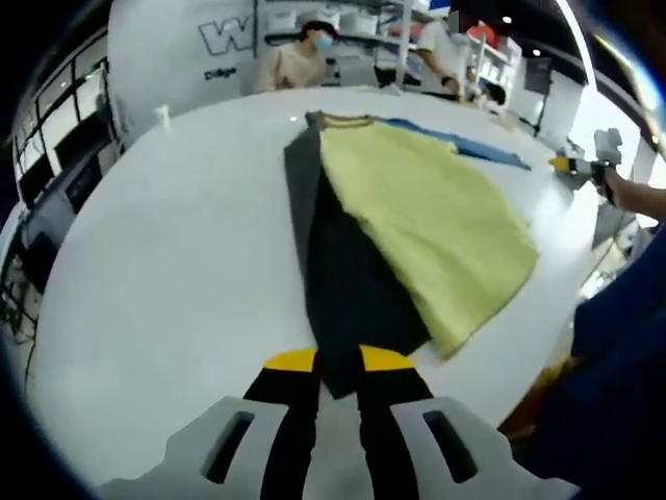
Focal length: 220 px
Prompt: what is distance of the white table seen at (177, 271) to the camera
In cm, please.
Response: around 15.8 cm

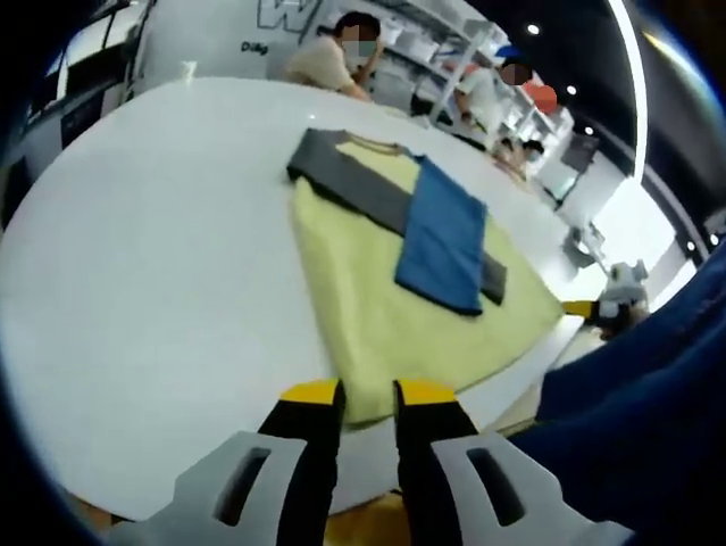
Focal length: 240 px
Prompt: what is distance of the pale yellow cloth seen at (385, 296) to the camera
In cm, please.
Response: around 18.1 cm

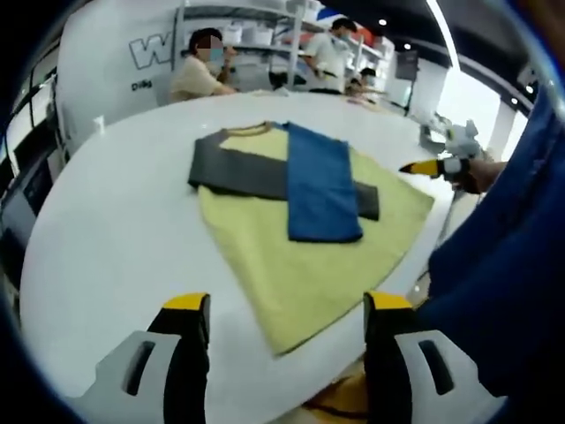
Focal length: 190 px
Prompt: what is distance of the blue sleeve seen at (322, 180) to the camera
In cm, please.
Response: around 29.0 cm

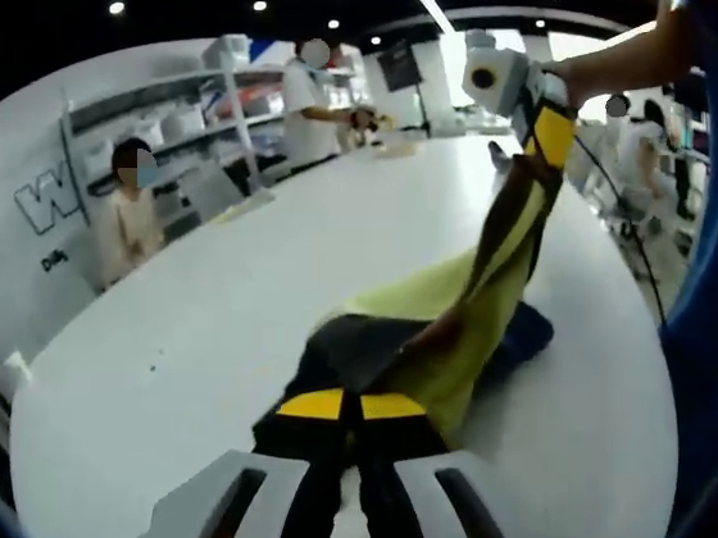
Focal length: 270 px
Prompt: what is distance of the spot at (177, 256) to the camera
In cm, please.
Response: around 68.3 cm

